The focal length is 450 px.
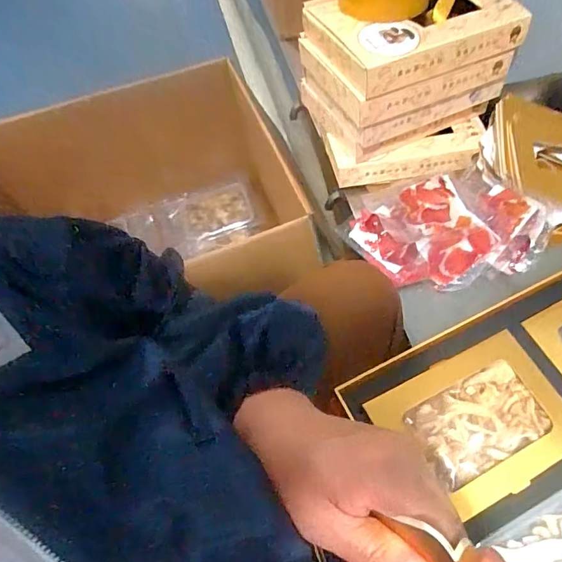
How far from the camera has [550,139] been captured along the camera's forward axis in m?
0.71

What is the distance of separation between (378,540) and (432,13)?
641mm

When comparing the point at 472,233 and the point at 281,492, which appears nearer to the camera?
the point at 281,492

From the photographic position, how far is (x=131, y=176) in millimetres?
1246

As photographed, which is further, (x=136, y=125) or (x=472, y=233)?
(x=136, y=125)

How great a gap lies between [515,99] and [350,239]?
0.36 metres

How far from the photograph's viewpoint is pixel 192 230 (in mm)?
1114

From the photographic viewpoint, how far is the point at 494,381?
0.41 meters

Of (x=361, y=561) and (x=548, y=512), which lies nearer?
(x=361, y=561)

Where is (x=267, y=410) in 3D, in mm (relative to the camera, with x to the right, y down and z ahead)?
(-7, 77, 260)

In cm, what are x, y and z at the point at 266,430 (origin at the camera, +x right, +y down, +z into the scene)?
(-0.7, 8.3, 24.3)

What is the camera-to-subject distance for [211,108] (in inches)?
40.77

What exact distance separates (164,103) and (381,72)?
618mm

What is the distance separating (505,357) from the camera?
418 mm

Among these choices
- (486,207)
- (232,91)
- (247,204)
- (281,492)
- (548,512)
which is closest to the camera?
(281,492)

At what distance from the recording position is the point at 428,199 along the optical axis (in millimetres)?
670

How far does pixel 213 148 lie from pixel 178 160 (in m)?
0.10

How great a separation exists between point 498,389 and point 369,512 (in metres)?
0.27

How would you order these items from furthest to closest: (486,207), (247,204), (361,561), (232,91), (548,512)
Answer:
(247,204) > (232,91) > (486,207) > (548,512) > (361,561)

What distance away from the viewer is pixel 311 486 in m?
0.21

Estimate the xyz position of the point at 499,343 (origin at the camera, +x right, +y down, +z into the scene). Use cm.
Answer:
(22.4, 6.4, 42.6)

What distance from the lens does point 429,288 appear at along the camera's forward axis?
61.2 cm

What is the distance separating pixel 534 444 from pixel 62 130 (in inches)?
45.15
